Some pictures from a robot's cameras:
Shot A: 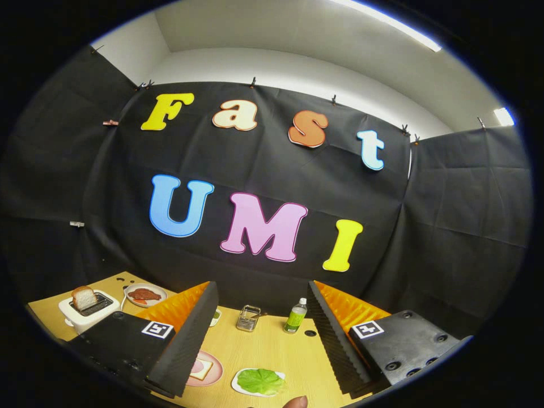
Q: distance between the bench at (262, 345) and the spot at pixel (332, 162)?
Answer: 97.0 cm
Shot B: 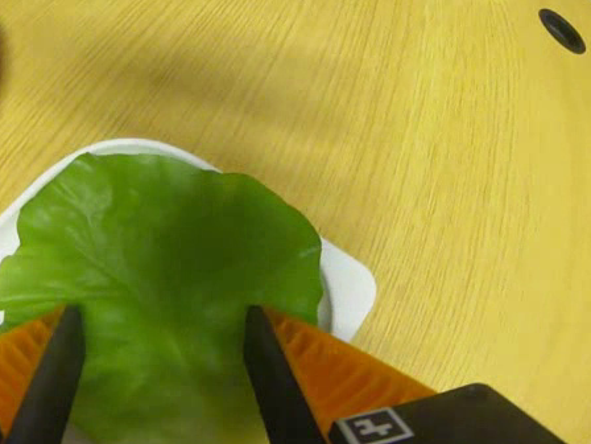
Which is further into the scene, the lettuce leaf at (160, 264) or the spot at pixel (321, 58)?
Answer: the spot at pixel (321, 58)
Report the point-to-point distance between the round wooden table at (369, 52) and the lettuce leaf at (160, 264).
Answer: 18.5 cm
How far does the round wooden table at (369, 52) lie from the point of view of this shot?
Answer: 24.0 cm
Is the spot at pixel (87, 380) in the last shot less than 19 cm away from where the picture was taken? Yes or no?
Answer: yes
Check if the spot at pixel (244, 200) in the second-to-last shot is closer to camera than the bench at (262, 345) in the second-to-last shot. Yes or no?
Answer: no
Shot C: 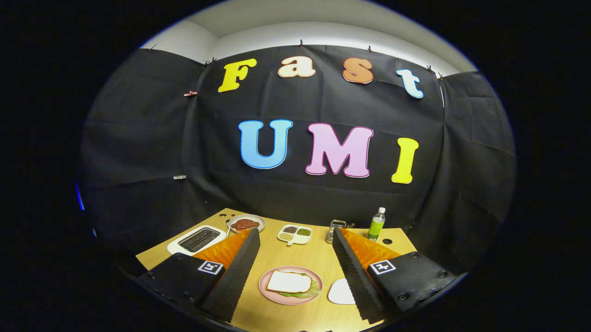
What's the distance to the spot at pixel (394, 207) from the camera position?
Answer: 76.2 cm
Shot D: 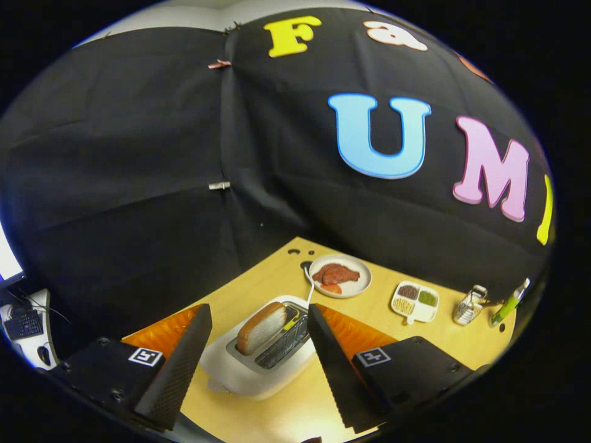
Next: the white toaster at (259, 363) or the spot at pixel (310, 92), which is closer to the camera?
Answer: the white toaster at (259, 363)
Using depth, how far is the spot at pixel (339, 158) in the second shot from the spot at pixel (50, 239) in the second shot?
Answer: 13.8 cm
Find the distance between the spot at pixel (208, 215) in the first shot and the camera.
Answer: 79.7 cm
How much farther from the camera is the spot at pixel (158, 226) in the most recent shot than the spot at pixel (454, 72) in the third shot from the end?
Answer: 38.6 cm
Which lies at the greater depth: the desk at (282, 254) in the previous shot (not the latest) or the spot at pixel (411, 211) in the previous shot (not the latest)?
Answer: the spot at pixel (411, 211) in the previous shot (not the latest)
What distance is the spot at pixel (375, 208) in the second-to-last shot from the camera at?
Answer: 78.1 cm
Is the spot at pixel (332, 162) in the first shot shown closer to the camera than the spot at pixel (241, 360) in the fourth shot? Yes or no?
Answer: no
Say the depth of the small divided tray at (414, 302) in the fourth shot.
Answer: 47.0 cm
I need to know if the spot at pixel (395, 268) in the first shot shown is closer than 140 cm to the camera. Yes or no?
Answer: yes
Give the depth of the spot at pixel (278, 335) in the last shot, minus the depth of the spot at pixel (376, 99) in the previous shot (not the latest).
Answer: -43.0 cm
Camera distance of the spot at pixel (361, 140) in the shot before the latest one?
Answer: 72.7 cm
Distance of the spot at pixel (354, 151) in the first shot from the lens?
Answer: 88.5 cm
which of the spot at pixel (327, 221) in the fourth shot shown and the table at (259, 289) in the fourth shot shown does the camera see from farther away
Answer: the spot at pixel (327, 221) in the fourth shot shown
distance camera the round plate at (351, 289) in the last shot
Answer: 55.9 cm
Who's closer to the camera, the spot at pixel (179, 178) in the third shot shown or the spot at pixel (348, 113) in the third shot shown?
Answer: the spot at pixel (348, 113) in the third shot shown
